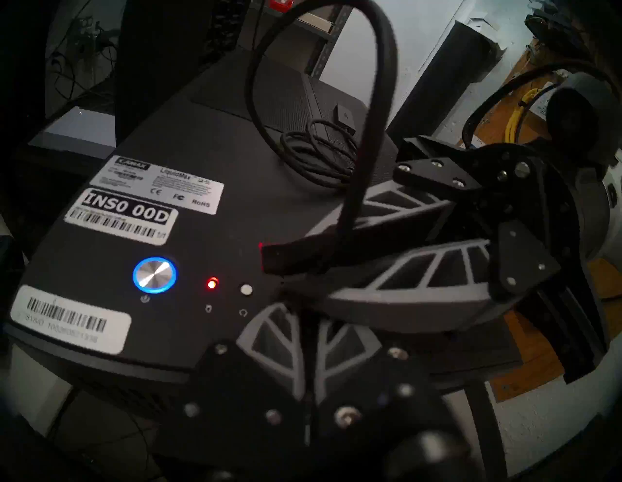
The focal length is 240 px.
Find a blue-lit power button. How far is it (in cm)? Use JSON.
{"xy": [154, 275], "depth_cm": 9.4}
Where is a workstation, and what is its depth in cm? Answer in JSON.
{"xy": [266, 201], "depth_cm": 15.8}
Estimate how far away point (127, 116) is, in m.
0.350
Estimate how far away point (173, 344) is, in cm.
8.1
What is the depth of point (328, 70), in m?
1.410
